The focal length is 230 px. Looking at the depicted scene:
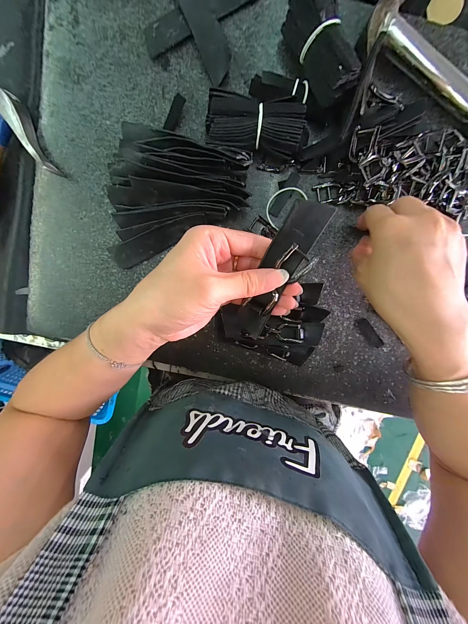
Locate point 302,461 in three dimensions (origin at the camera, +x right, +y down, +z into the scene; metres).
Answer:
(0.053, 0.116, 0.179)

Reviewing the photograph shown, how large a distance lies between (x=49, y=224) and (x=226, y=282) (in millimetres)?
244

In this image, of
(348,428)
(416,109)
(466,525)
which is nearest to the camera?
(466,525)

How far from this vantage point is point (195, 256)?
0.538 ft

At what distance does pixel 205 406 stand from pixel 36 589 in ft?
0.43

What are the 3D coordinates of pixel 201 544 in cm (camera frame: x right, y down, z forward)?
(-1.9, 13.1, 13.0)

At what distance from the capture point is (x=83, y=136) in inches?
9.64

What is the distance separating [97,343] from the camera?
187 mm

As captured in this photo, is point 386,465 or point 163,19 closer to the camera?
point 163,19

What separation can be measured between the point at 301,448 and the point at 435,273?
170mm

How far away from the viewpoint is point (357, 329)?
28.1 centimetres

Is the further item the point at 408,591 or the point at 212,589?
the point at 408,591

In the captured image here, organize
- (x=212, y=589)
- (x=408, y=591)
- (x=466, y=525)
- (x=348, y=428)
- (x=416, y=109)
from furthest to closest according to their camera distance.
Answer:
(x=348, y=428) > (x=416, y=109) > (x=466, y=525) > (x=408, y=591) > (x=212, y=589)

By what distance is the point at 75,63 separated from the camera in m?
0.23

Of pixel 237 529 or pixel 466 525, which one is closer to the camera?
pixel 237 529

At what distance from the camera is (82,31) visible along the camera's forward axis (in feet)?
0.74

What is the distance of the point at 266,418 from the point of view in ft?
0.72

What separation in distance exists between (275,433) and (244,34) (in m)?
0.38

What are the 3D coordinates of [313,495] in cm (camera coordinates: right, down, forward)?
(5.4, 12.4, 15.5)

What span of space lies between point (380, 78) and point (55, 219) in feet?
1.22

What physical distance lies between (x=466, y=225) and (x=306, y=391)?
0.855 ft

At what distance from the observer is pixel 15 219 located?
0.891ft

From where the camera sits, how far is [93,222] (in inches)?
10.40
